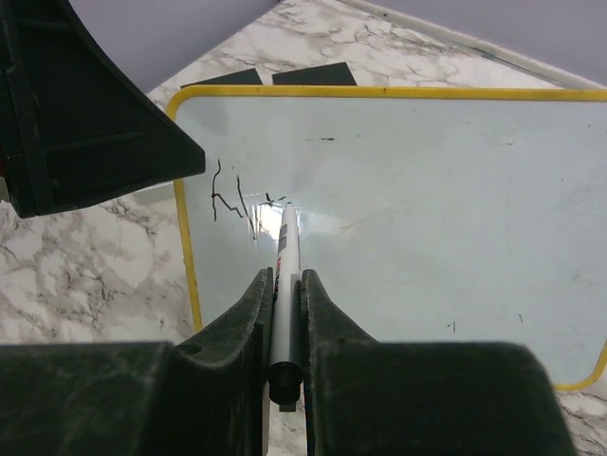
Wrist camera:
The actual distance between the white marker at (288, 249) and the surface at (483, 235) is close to 14 cm.
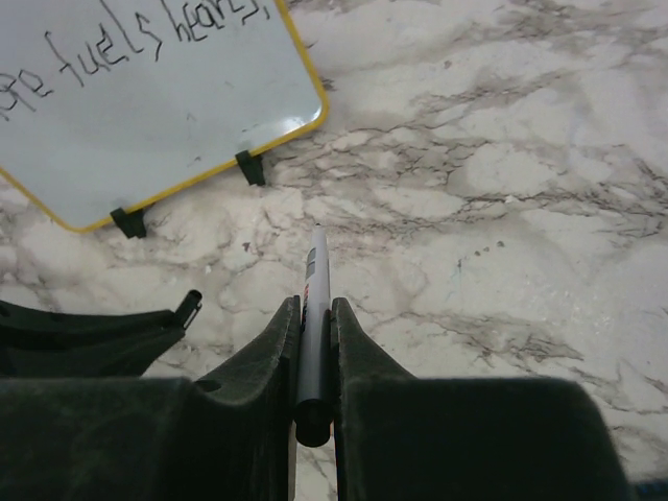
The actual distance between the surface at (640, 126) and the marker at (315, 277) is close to 30 cm.
